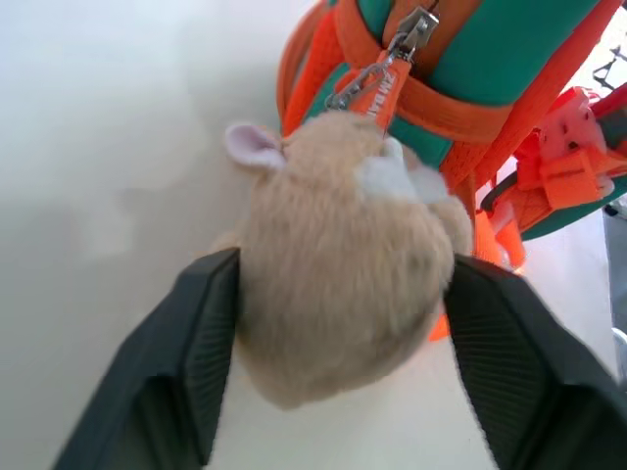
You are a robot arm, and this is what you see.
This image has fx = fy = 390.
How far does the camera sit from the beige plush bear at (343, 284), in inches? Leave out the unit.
3.2

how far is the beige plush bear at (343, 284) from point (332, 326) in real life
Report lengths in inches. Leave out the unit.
0.4

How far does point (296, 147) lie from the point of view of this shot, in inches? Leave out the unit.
4.0

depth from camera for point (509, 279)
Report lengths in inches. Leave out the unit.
3.1

